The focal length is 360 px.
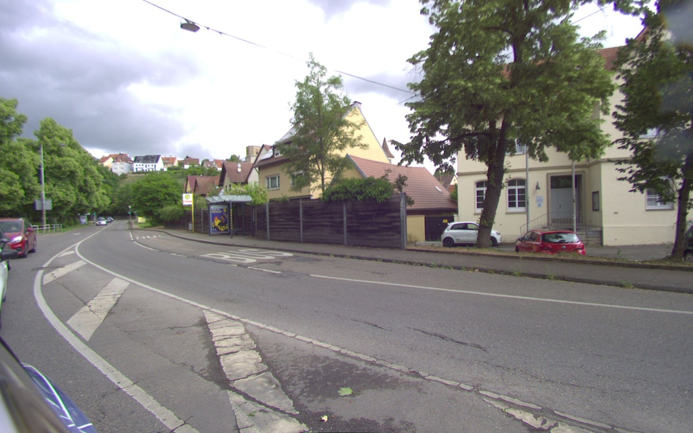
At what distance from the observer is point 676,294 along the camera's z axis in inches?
248

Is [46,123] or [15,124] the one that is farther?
[46,123]

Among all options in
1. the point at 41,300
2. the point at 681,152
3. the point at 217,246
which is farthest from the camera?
the point at 217,246

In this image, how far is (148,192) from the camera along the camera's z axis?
4787 centimetres

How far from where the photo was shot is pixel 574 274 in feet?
25.8

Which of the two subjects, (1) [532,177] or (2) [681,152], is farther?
(1) [532,177]

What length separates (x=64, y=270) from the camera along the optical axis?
35.9 ft

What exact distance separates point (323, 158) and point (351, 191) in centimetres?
224

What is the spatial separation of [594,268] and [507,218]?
16.1 m

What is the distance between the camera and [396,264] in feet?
35.4

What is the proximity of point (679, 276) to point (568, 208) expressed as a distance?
17.9 meters

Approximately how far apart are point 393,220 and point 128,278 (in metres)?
8.71

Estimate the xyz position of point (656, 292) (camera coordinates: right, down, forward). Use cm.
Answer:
(568, 136, 650)

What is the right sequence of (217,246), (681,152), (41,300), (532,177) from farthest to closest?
(532,177) > (217,246) > (681,152) > (41,300)

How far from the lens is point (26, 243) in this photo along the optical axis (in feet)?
49.3

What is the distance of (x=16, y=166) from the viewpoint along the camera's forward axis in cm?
3403

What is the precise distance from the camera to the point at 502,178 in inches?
514

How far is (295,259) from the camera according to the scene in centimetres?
1283

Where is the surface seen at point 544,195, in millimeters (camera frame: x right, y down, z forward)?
(12911, -1230, 22879)

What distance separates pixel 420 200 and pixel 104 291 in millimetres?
26693

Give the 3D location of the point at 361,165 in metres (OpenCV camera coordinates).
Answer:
(1.67, -3.95, 29.32)

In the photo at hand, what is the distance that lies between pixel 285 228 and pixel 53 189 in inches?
1835

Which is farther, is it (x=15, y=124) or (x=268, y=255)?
(x=15, y=124)
